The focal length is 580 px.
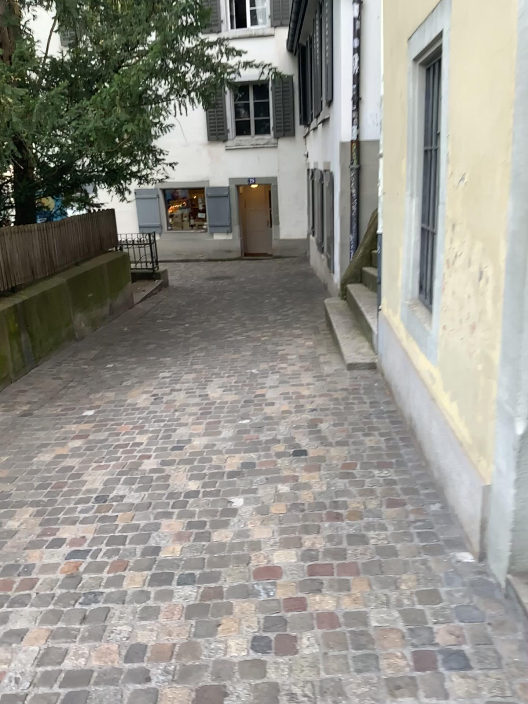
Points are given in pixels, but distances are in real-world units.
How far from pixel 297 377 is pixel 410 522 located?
235 cm

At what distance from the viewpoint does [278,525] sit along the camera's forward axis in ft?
9.08

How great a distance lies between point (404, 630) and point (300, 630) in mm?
364

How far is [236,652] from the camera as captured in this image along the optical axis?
1996mm

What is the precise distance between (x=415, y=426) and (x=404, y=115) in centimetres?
192

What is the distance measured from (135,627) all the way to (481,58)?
252 centimetres

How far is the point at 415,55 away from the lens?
3.39 m

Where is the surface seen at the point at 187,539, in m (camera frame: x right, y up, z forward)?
(-0.35, -0.91, 2.72)

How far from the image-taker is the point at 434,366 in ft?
9.87

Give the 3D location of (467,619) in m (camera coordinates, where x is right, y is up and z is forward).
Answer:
(0.72, -0.96, 2.05)

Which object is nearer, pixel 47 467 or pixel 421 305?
pixel 47 467

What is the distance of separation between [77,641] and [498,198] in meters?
2.18

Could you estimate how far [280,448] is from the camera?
364 centimetres

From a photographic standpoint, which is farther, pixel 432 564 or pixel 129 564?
pixel 129 564

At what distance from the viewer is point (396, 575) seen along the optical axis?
2.33m

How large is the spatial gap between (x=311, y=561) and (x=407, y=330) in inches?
75.1

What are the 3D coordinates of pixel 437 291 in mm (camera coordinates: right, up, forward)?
(850, 257, 2846)

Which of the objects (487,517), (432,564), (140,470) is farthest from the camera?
(140,470)

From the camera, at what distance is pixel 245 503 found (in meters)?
3.01

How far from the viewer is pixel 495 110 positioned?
2.00 m

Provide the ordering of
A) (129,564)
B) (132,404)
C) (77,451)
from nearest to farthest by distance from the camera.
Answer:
(129,564), (77,451), (132,404)

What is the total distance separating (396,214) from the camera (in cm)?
392
